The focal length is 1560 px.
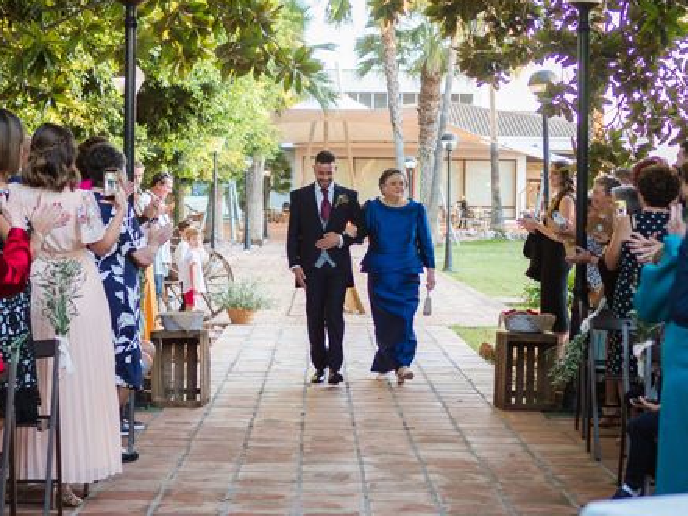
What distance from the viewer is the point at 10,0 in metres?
14.7

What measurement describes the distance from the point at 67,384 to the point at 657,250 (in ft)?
10.4

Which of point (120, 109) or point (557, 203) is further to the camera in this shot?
point (120, 109)

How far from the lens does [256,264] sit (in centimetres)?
3792

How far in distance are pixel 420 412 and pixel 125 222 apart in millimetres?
3517

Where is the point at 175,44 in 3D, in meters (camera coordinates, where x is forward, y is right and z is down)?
(13.16, -1.41, -1.79)

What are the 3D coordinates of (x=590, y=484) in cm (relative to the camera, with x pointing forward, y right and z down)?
(890, 141, 130)

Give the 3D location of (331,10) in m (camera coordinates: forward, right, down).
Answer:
(52.64, -0.42, -8.33)

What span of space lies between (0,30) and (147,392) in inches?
200

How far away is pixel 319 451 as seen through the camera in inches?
394

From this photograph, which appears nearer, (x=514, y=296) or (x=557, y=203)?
(x=557, y=203)

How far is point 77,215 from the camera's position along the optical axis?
7.88 m

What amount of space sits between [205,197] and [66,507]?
62111 millimetres

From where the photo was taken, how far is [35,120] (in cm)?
1933

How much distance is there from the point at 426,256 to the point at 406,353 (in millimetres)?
876

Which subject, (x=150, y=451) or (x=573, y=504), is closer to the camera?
(x=573, y=504)

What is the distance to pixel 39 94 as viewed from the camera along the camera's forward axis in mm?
14318

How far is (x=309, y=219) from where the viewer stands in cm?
1367

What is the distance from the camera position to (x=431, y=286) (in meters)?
13.6

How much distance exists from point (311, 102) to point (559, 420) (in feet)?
208

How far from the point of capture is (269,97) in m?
50.0

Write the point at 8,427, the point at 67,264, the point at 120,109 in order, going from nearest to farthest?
1. the point at 8,427
2. the point at 67,264
3. the point at 120,109

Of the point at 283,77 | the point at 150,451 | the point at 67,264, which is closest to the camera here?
the point at 67,264
